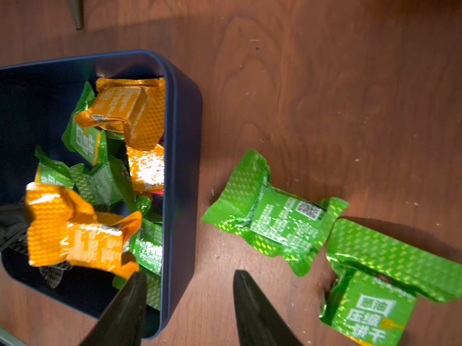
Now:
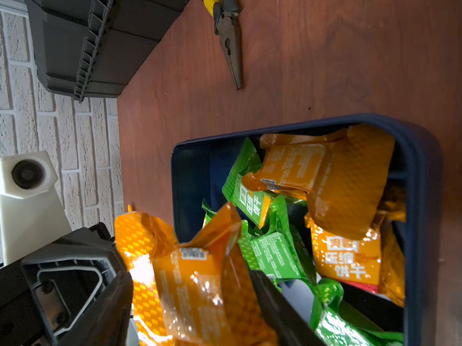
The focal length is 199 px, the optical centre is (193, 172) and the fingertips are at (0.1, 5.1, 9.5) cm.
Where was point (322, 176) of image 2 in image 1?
[138, 112]
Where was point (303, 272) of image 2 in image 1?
[124, 194]
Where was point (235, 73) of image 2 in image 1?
[74, 11]
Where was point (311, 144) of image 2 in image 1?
[132, 86]
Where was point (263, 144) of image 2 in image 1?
[99, 87]
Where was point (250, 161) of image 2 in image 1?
[87, 103]
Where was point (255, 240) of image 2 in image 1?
[90, 178]
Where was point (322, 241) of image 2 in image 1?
[136, 164]
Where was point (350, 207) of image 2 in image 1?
[151, 132]
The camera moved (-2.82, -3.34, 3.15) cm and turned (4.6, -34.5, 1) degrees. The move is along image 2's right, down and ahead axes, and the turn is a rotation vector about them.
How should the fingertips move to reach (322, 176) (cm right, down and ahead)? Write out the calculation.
In image 1: (138, 112)
Lens distortion: small
Without the rotation = (138, 112) rotated by (-4.6, 34.5, -1) degrees = (261, 128)
Parallax in x = 261 − 322 = -61 px
Pixels from centre = 261 − 193 = 68 px
Depth = (focal length × move right − pixels from centre × move ahead) ÷ parallax = (199 × (-2.82) − 68 × 3.15) ÷ (-61) = (-561.18 − 214.2) ÷ (-61) = -775.38 ÷ (-61) = 12.7 cm
Right of the camera = (x − centre x) × depth ÷ focal length = (322 − 193) × 12.7 ÷ 199 = 8.2 cm
Down from the camera = (y − centre y) × depth ÷ focal length = (176 − 172) × 12.7 ÷ 199 = 0.3 cm
From the fingertips = (right, down, depth) − fingertips = (8.2, 0.3, 12.7) − (0.1, 5.1, 9.5) = (8.1, -4.8, 3.2) cm
Would the fingertips close on that exact spot? no
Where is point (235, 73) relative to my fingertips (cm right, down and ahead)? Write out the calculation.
In image 1: (74, 11)
Lens distortion: small
Without the rotation = (74, 11) rotated by (-4.6, 34.5, -1) degrees = (206, 56)
Parallax in x = 206 − 235 = -29 px
Pixels from centre = 206 − 193 = 13 px
Depth = (focal length × move right − pixels from centre × move ahead) ÷ parallax = (199 × (-2.82) − 13 × 3.15) ÷ (-29) = (-561.18 − 40.95) ÷ (-29) = -602.13 ÷ (-29) = 20.8 cm
Right of the camera ≈ 4.4 cm
Down from the camera ≈ -9.6 cm
From the fingertips = (right, down, depth) − fingertips = (4.4, -9.6, 20.8) − (0.1, 5.1, 9.5) = (4.3, -14.7, 11.3) cm
Would the fingertips close on that exact spot? no
